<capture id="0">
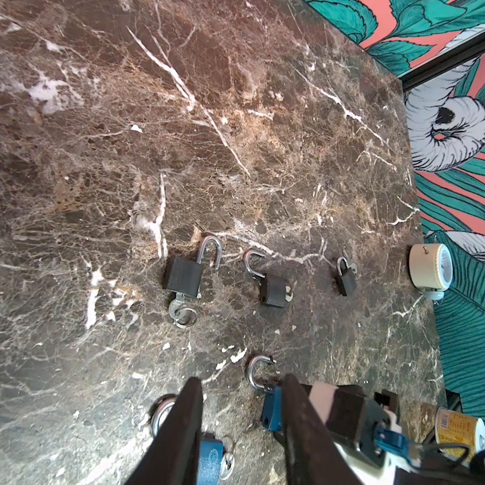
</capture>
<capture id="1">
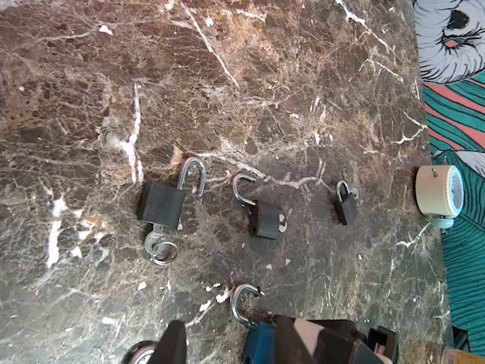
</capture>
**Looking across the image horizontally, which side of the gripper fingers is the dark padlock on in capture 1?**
right

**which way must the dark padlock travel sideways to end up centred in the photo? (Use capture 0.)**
left

